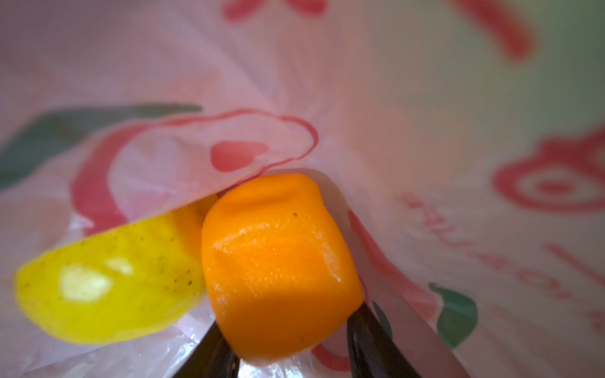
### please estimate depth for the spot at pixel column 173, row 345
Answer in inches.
Maybe 5.0 in.

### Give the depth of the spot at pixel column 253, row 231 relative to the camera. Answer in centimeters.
7.5 cm or so.

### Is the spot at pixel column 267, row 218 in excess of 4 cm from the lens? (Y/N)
Y.

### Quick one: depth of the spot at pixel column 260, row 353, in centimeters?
6.8 cm, roughly.

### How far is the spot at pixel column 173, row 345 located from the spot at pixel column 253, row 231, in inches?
About 4.3 in, straight-line.

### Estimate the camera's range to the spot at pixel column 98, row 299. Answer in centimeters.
7.6 cm or so.

